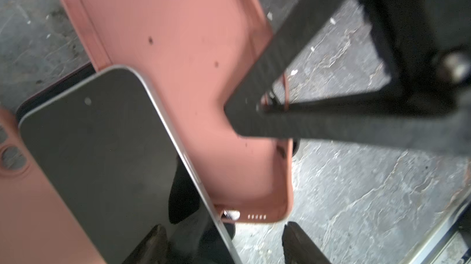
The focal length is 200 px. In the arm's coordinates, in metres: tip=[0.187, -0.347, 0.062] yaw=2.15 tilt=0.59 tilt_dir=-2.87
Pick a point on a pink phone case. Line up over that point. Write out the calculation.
Pink phone case: pixel (183, 52)
Going straight down, the gripper lands at: (212, 207)
Offset right in the image ~ -0.022 m
Offset up in the image ~ 0.080 m
Image right, in the arm's axes = (cos(yaw), sin(yaw)) = (cos(2.15), sin(2.15)) = (-0.547, 0.837)
Image up, in the arm's axes = (-sin(yaw), cos(yaw)) = (-0.837, -0.547)
Move = offset right * image right + offset up * image up = -0.022 * (-0.547, 0.837) + 0.080 * (-0.837, -0.547) = (-0.055, -0.062) m
Goal = tip + move = (0.187, -0.347) + (-0.055, -0.062) = (0.132, -0.409) m
Length of the move = sqrt((-0.055)**2 + (-0.062)**2) = 0.083 m
Lined up before moving (within 0.02 m)? 0.083 >= 0.02, so no
